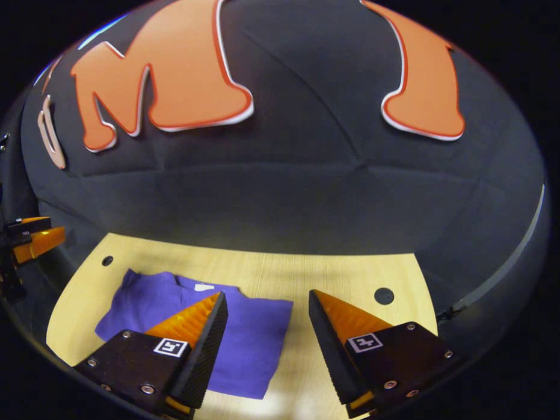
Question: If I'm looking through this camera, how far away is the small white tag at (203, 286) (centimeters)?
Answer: 37.8 cm

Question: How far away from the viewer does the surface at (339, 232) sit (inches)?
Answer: 15.3 in

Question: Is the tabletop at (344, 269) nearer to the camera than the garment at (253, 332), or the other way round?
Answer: The garment

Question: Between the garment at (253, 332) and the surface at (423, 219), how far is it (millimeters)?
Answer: 430 mm

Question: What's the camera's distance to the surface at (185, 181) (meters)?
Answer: 0.298 m

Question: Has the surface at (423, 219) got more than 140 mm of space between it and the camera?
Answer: Yes

